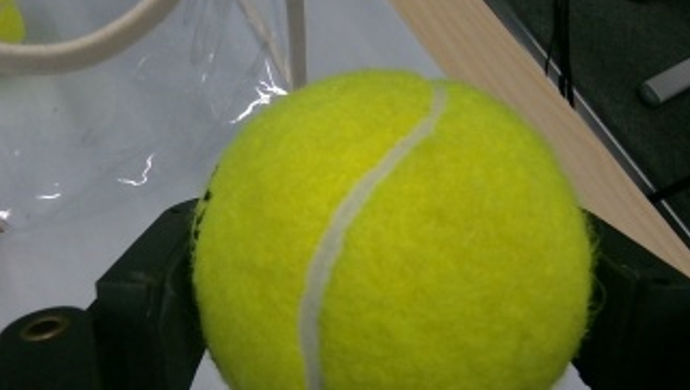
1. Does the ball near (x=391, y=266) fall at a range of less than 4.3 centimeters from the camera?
No
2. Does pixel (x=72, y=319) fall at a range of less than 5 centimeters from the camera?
No
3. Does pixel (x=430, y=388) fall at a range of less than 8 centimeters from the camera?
Yes
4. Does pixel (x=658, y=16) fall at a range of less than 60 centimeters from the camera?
No
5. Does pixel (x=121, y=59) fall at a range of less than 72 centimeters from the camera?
Yes
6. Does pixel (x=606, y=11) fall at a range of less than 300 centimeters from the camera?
Yes
